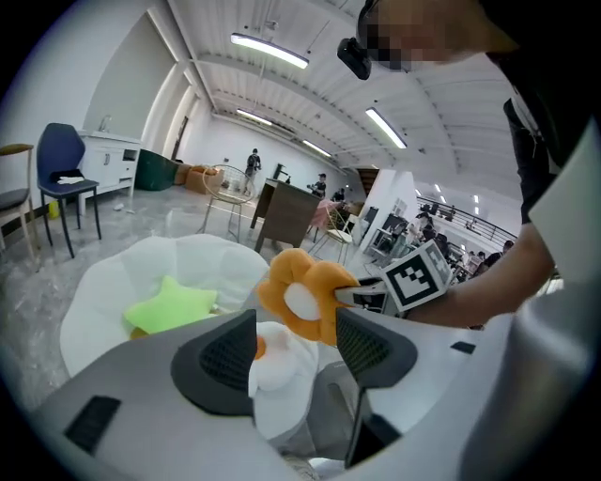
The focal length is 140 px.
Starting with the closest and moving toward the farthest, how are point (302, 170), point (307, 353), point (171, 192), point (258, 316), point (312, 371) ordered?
point (312, 371), point (307, 353), point (258, 316), point (171, 192), point (302, 170)

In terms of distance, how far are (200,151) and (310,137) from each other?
378.8 cm

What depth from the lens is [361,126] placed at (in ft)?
8.774

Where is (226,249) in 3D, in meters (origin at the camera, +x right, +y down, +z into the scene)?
(-0.364, 0.041, 0.698)

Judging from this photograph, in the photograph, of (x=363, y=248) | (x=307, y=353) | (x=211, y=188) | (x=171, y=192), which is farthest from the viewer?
(x=363, y=248)

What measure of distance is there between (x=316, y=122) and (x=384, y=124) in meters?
2.209

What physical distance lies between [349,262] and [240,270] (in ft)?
6.752

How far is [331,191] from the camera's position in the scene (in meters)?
5.385

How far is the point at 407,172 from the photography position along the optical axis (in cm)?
316.6

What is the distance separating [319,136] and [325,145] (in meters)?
0.346

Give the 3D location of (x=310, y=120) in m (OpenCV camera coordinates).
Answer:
(0.410, -3.504, 3.350)

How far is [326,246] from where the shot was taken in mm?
2658

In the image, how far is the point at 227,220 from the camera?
194.5 centimetres

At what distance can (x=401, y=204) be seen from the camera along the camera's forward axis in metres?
4.429

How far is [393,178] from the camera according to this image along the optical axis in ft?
11.045

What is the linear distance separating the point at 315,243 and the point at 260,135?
4370mm

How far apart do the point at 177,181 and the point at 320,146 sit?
14.624 feet

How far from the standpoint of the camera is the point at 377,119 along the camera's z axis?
1.826 meters

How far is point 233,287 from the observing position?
0.610 meters

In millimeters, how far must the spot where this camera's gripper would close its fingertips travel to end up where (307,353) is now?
472

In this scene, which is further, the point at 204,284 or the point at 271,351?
the point at 204,284

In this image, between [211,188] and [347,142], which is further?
[347,142]

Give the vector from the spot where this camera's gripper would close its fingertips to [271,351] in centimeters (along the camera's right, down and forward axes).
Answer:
(-8.1, 27.8, 24.8)

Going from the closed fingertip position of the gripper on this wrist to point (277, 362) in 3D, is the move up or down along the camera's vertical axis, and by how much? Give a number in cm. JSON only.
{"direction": "down", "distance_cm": 29.0}

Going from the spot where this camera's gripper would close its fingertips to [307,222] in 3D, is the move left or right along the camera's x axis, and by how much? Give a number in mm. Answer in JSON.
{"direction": "right", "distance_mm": 108}

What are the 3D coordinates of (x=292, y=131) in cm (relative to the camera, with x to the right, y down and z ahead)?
(-12.6, -380.2, 418.1)

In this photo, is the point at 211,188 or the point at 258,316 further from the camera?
the point at 211,188
